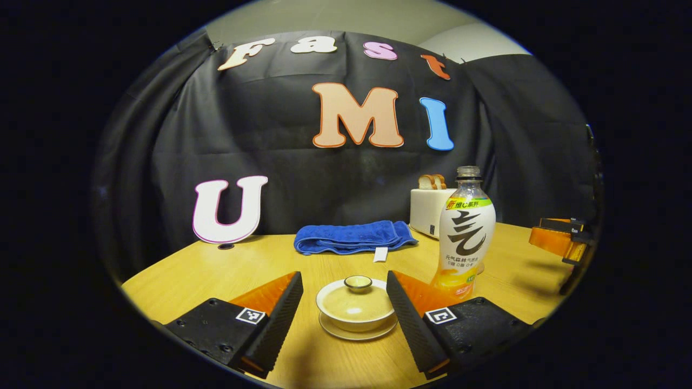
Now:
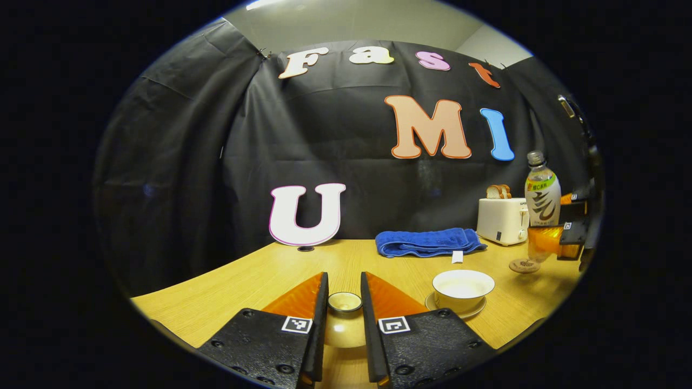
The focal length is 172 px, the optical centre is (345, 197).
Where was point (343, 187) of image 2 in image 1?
[264, 179]
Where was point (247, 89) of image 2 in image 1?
[185, 83]
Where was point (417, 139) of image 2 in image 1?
[342, 127]
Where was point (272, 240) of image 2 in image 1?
[196, 238]
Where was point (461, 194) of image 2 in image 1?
[391, 185]
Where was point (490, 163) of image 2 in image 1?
[425, 153]
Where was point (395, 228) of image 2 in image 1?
[319, 222]
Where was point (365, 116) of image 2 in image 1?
[290, 105]
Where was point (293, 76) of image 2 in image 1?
[231, 68]
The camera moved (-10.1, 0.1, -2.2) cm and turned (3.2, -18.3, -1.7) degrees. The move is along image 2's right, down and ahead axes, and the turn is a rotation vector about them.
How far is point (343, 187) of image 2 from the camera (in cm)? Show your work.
In image 1: (264, 179)
Lens distortion: too large to triangulate
Depth by eye: about 75.8 cm
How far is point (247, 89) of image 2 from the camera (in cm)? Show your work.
In image 1: (185, 83)
Lens distortion: too large to triangulate
Depth by eye: about 65.7 cm
